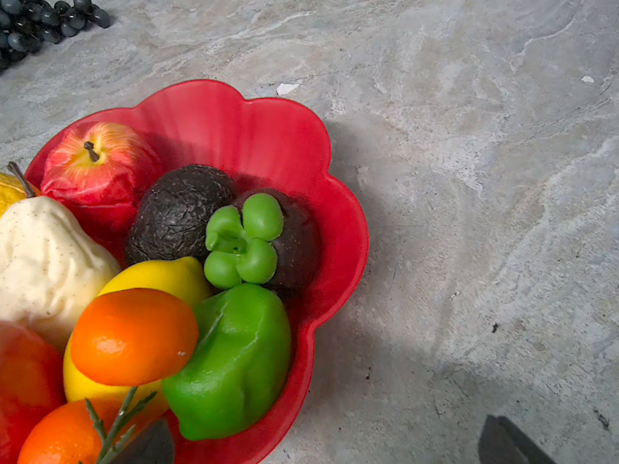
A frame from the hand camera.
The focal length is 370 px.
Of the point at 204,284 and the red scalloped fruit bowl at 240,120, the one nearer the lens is the point at 204,284.
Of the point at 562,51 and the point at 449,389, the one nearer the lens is the point at 449,389.
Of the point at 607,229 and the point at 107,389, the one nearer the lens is the point at 107,389.
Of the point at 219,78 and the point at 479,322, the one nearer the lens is the point at 479,322.
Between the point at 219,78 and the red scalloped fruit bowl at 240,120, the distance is 122 mm.
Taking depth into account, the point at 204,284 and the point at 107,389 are 62 mm apart.
